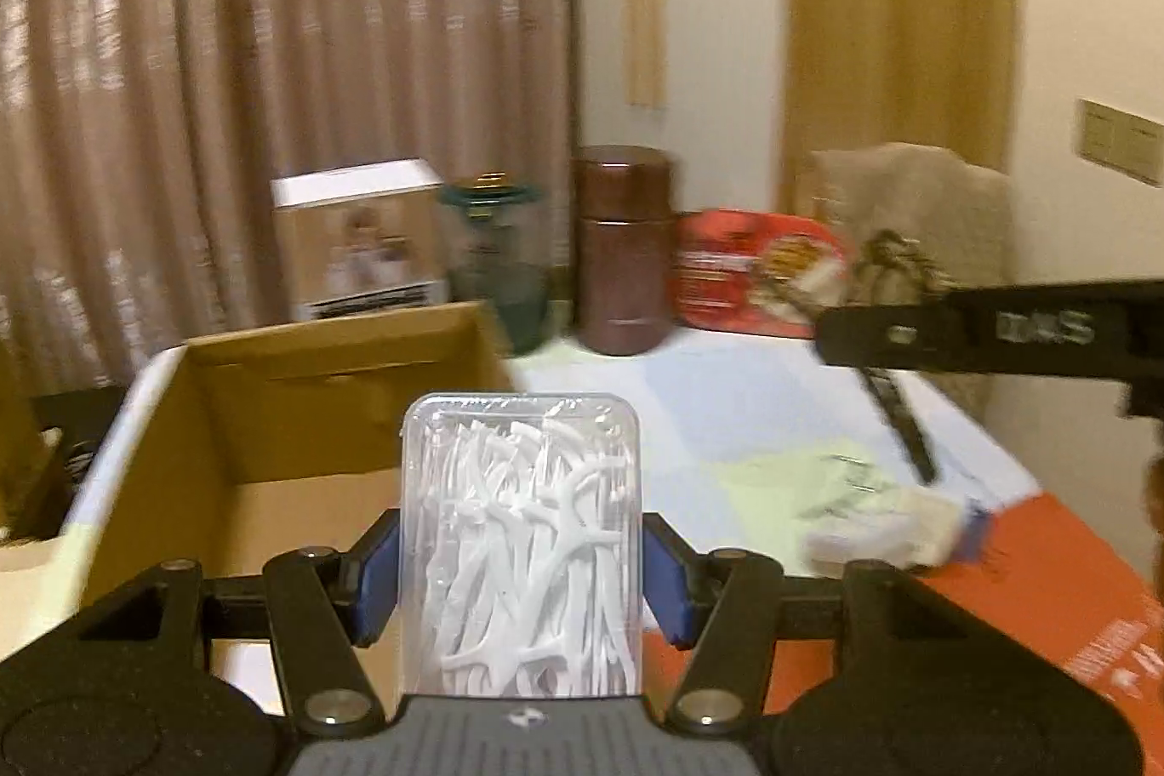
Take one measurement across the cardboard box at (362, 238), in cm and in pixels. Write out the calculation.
Physical size ≈ 13.8 cm
Edge pixels: (280, 250), (437, 229)
Size in pixels = √((437 - 280)² + (250 - 229)²) = 158 px
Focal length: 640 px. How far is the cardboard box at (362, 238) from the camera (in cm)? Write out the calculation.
Depth = focal length · physical size / size in pixels = 640 · 13.8 / 158 = 55.9 cm
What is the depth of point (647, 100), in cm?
102.6
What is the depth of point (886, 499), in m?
0.43
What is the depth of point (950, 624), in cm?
6.9
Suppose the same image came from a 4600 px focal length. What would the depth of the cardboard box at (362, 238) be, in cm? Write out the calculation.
Depth = focal length · physical size / size in pixels = 4600 · 13.8 / 158 = 401.8 cm
